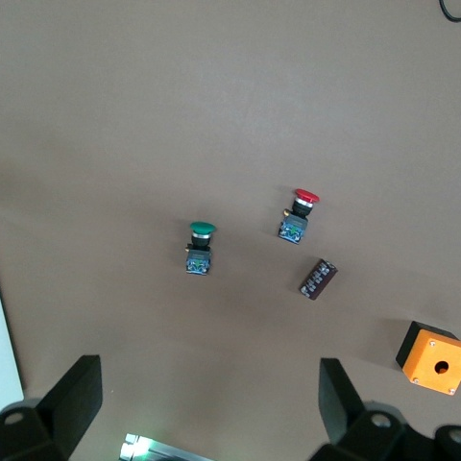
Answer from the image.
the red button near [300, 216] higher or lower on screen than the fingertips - higher
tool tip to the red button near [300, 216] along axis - 41 cm
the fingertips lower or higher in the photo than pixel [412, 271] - lower
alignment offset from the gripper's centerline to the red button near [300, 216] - right 11 cm and up 4 cm
